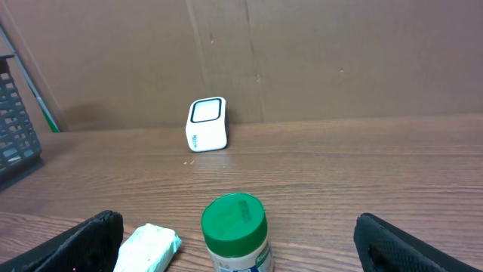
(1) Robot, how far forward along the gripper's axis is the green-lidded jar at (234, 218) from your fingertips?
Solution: About 11.3 centimetres along the axis.
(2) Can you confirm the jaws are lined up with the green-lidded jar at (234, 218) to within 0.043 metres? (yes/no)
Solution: no
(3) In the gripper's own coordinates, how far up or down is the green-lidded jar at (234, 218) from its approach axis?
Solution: You'd move 10.4 centimetres down.
